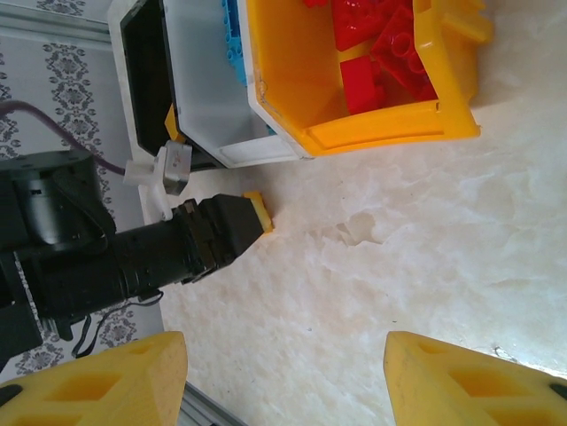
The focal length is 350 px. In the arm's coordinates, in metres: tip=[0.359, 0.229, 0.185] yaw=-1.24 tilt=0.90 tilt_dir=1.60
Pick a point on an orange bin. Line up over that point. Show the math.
Orange bin: at (296, 57)
Where the gripper would land: (512, 235)
Error right in the image ~ -0.129 m
Error up in the image ~ 0.111 m
Image right, in the arm's axes = (cos(yaw), sin(yaw)) = (cos(-1.24), sin(-1.24)) = (0.325, -0.946)
Image up, in the arm's axes = (-sin(yaw), cos(yaw)) = (0.946, 0.325)
Move = error right * image right + error up * image up = -0.129 * (0.325, -0.946) + 0.111 * (0.946, 0.325) = (0.063, 0.158) m
Target = tip + move = (0.359, 0.229) + (0.063, 0.158) = (0.422, 0.387) m
Distance to move = sqrt(0.063**2 + 0.158**2) = 0.170 m
Lined up to begin with (within 0.02 m)? 0.170 >= 0.02, so no
